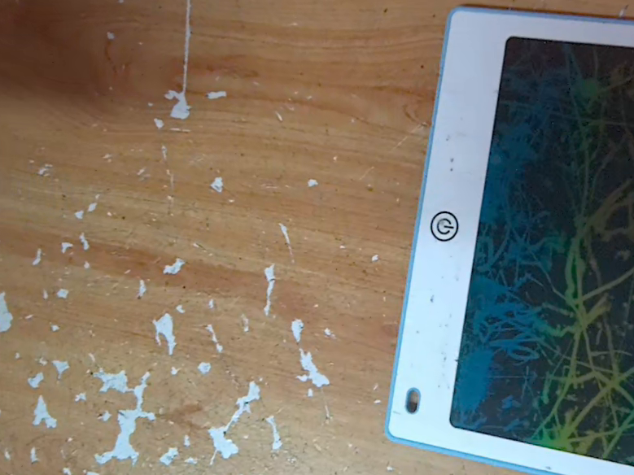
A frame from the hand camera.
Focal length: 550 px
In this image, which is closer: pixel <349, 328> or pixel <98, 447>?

pixel <349, 328>

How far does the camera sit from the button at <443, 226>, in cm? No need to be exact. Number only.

24

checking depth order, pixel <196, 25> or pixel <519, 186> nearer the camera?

pixel <519, 186>

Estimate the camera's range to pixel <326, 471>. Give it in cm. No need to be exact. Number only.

26

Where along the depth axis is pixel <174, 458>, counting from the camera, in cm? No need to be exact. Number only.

29

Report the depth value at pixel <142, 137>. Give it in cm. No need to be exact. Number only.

32

